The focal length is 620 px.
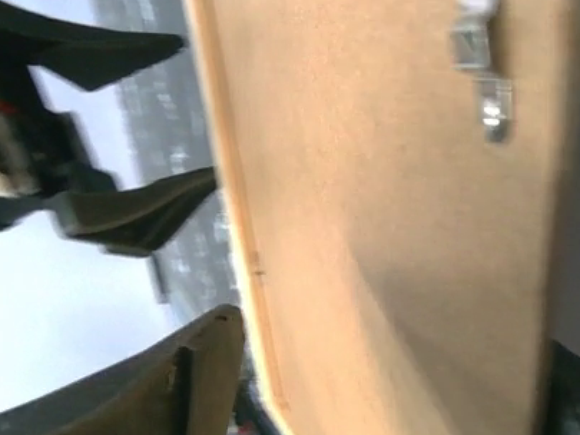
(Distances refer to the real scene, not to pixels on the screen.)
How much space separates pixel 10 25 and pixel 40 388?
2.404ft

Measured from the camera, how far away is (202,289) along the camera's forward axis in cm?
68.0

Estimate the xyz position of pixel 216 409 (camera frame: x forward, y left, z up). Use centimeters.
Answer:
(13.1, 1.5, -4.0)

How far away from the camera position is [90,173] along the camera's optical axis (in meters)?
0.40

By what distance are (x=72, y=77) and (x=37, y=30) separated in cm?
4.9

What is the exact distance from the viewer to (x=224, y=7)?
0.31 meters

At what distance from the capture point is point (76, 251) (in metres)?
0.91

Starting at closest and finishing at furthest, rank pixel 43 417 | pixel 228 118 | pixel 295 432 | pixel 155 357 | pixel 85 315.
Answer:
pixel 43 417
pixel 155 357
pixel 228 118
pixel 295 432
pixel 85 315

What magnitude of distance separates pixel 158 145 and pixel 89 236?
0.32m

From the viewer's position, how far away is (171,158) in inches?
24.07

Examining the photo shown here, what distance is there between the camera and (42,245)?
89.0 centimetres

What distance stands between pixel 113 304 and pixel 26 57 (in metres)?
0.63

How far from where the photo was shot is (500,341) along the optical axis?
0.311ft

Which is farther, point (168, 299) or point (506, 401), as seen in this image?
point (168, 299)

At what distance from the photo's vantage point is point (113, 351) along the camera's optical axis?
3.266ft

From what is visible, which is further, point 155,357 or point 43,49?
point 43,49

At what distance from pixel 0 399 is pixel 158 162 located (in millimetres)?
498

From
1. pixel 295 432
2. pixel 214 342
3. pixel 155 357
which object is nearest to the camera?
pixel 155 357

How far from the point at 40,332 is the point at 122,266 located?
14.3cm

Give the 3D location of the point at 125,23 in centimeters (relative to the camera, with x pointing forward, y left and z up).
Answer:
(61.9, 15.0, 18.0)

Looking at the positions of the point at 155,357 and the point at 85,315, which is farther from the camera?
the point at 85,315

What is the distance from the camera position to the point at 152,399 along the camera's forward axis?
3.83 inches

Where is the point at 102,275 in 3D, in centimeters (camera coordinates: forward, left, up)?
(94.2, 26.3, -8.4)
